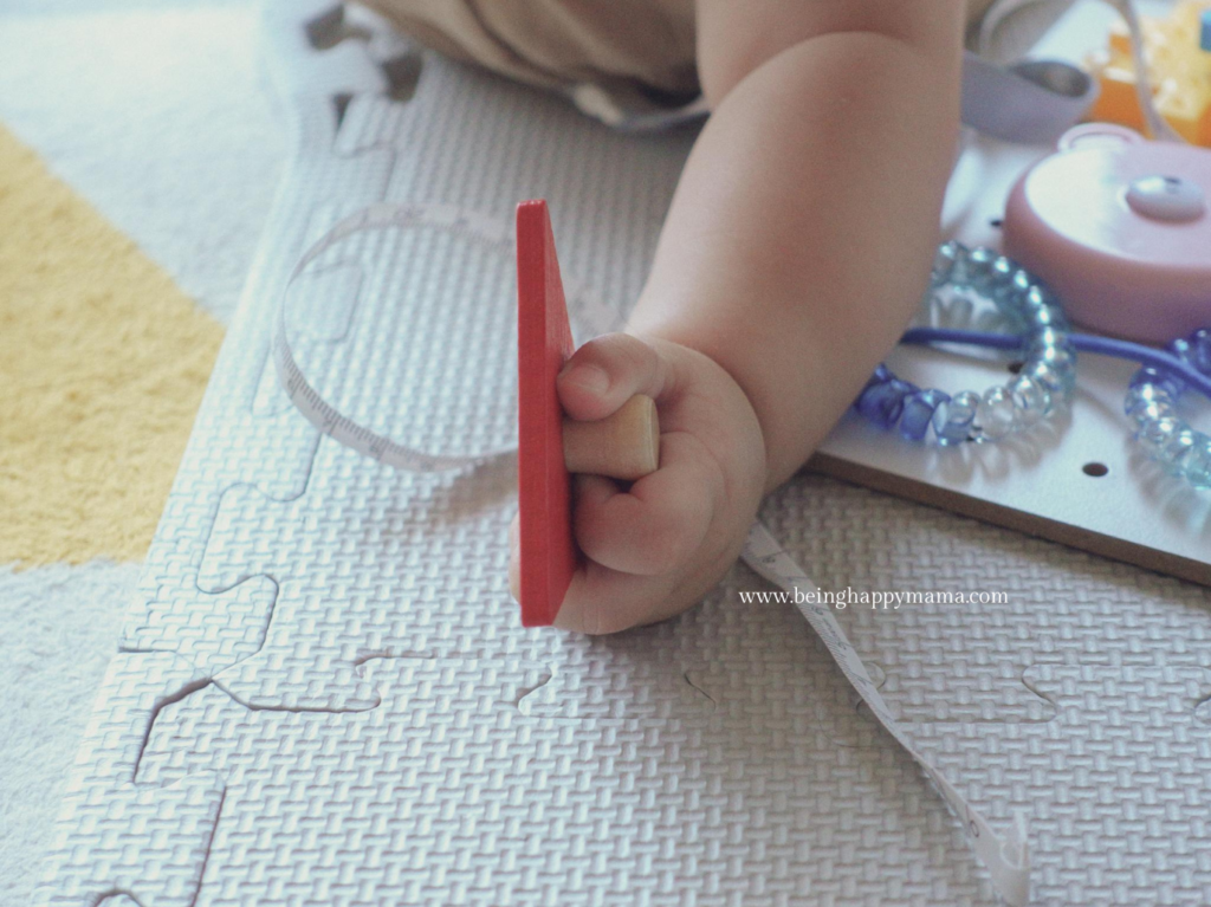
the red puzzle piece located at 543,418 longest visible dimension: 72 millimeters
the red puzzle piece located at 543,418 camera range: 304 millimeters
